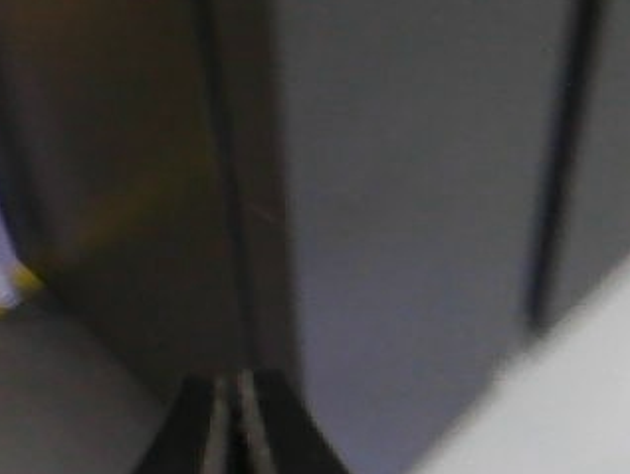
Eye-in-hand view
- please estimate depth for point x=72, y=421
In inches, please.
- Around 50.7 inches.
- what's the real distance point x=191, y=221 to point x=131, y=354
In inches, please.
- Around 17.9 inches.
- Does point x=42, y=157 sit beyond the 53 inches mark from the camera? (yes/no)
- No.
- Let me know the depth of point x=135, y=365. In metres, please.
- Around 1.272 metres.
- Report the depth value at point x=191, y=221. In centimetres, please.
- Around 85.4 centimetres.
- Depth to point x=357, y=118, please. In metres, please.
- Around 0.723 metres.
